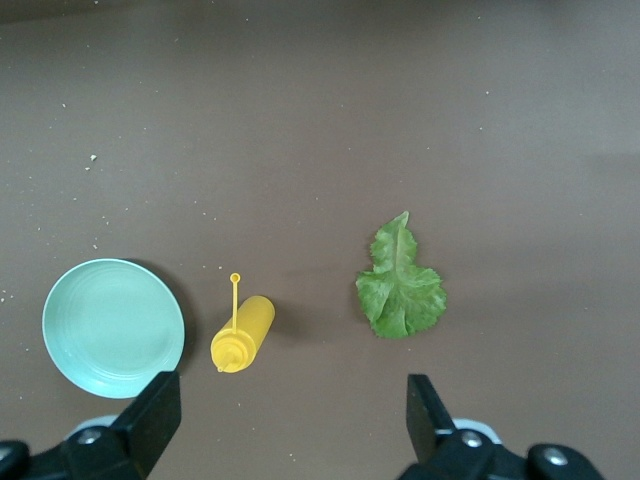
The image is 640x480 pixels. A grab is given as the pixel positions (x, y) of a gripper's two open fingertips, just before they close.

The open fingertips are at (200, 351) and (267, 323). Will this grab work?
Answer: Yes

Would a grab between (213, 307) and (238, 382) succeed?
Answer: Yes

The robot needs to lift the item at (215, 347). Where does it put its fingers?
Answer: [[200, 330], [275, 355]]

